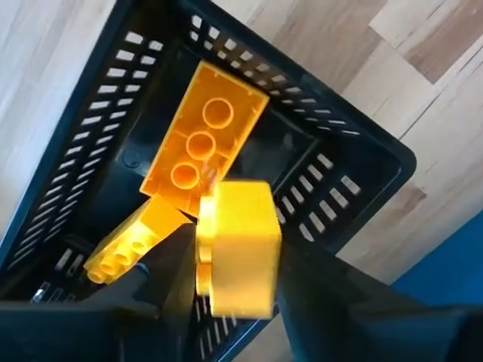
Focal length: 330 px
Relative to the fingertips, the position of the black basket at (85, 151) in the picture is higher.
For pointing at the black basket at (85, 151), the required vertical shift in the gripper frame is up.
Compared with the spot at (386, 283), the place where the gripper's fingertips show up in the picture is higher.
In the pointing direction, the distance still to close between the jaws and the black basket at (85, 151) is 4 centimetres.
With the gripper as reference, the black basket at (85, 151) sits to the left.
